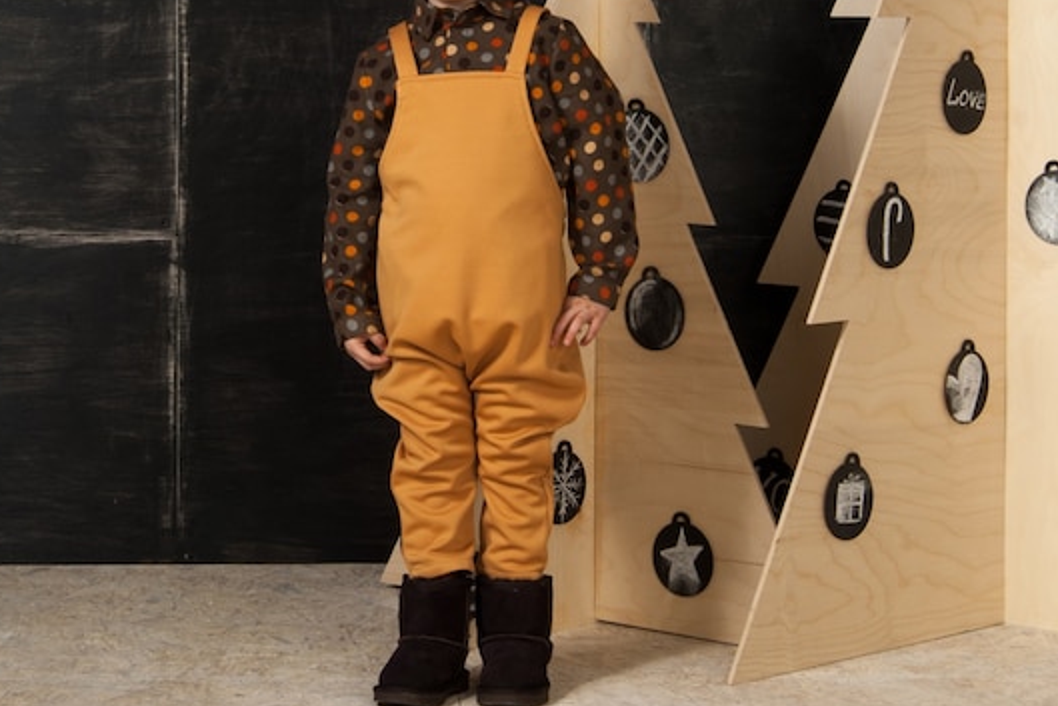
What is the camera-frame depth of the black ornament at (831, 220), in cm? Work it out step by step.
Edges: (847, 180), (823, 252)
Actual size across the line of sight ≈ 11.8 cm
Apparent size = √((847 - 823)² + (252 - 180)²) = 76 px
Focal length ≈ 1770 px
Depth = focal length × actual size / apparent size = 1770 × 11.8 / 76 = 274.8 cm
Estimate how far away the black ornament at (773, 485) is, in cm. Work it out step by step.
Edges: (755, 458), (778, 521)
Actual size across the line of sight ≈ 10.6 cm
Apparent size = √((778 - 755)² + (521 - 458)²) = 67 px
Depth = focal length × actual size / apparent size = 1770 × 10.6 / 67 = 280.0 cm
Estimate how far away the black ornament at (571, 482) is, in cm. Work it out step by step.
Edges: (566, 439), (566, 524)
Actual size across the line of sight ≈ 12.5 cm
Apparent size = 524 - 439 = 85 px
Depth = focal length × actual size / apparent size = 1770 × 12.5 / 85 = 260.3 cm
